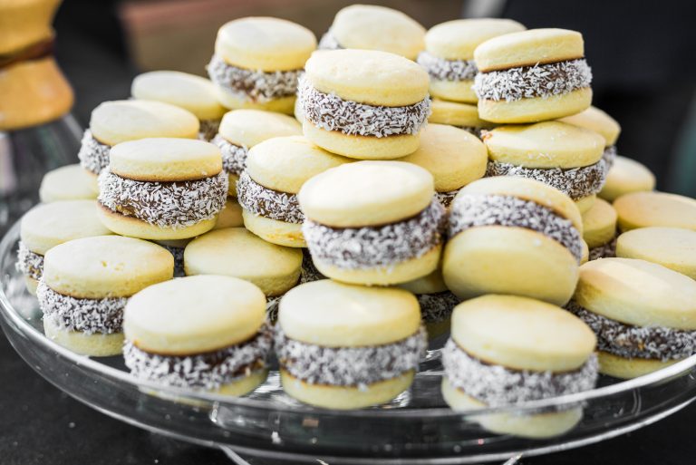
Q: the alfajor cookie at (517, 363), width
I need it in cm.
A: 5.5 cm
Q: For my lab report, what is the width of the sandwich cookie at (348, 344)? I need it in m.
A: 0.055 m
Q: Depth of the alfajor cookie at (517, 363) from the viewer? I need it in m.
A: 0.386 m
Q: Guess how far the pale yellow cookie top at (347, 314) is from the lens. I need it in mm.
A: 399 mm
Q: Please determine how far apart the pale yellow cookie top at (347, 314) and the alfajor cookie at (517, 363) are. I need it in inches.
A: 2.5 in
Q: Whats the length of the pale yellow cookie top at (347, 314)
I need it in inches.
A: 2.1 in
